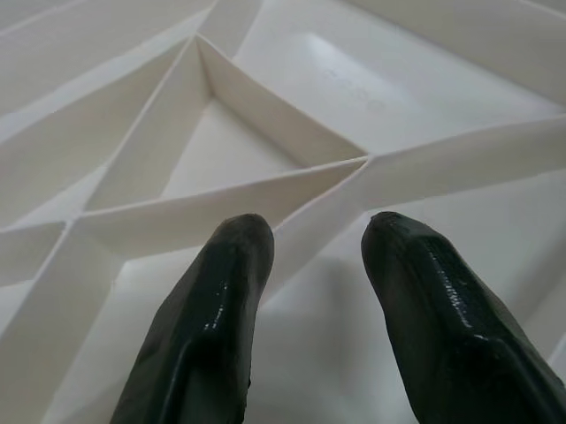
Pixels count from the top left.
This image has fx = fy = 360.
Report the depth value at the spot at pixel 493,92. Around 15.5 centimetres
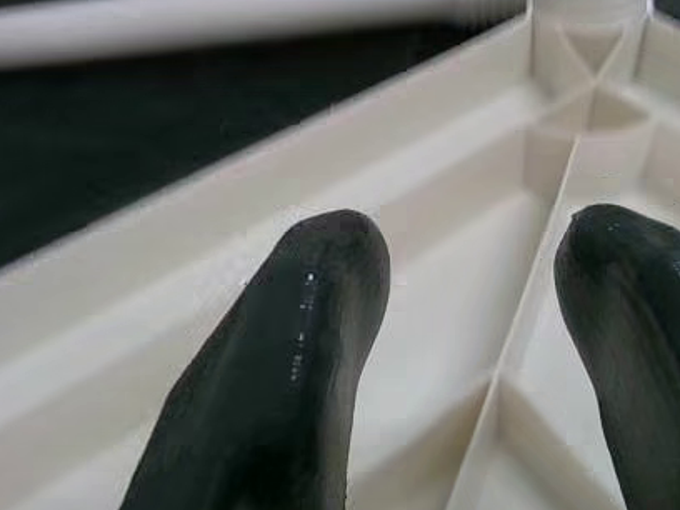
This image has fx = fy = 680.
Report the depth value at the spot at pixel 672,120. Around 24.3 centimetres
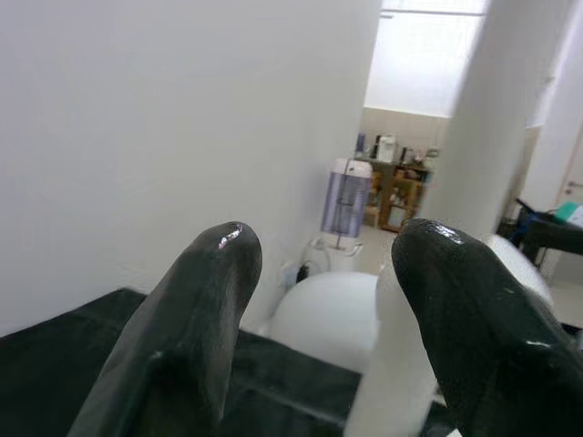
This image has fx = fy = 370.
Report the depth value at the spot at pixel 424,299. Around 8.3 centimetres
